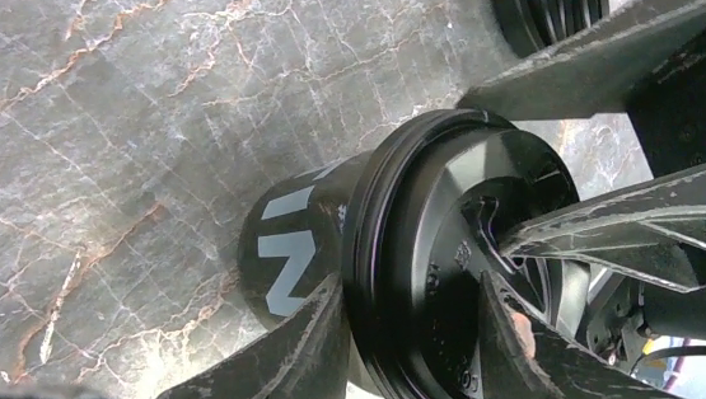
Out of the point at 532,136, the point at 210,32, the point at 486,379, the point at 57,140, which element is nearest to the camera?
the point at 486,379

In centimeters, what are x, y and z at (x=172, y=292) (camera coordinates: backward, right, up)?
(-19.3, -6.0, -3.2)

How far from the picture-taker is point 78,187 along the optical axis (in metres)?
0.177

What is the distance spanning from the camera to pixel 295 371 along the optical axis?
8.5 centimetres

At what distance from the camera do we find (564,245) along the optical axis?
151 millimetres

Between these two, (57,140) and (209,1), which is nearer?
(57,140)

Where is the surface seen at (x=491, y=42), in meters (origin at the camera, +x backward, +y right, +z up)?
(-0.312, 0.080, 0.090)

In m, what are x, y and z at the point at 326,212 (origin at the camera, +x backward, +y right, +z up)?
(-0.160, -0.007, -0.004)

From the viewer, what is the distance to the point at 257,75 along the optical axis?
8.57 inches

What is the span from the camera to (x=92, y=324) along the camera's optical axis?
0.584 ft

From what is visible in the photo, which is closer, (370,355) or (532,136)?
(370,355)

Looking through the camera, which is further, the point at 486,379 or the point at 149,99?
the point at 149,99

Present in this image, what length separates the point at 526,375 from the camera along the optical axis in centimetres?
7.8

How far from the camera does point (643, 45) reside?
14.9cm

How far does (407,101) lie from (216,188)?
0.107 metres

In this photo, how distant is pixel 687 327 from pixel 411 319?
340 mm

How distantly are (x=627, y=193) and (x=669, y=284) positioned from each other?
0.171ft

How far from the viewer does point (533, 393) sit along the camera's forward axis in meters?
0.071

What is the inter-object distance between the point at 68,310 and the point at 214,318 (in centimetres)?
4.6

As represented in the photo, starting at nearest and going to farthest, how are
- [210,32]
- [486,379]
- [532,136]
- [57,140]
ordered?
[486,379], [532,136], [57,140], [210,32]

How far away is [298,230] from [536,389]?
10.9cm

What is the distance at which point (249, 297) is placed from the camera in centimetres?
20.5

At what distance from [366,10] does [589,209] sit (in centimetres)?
15.5
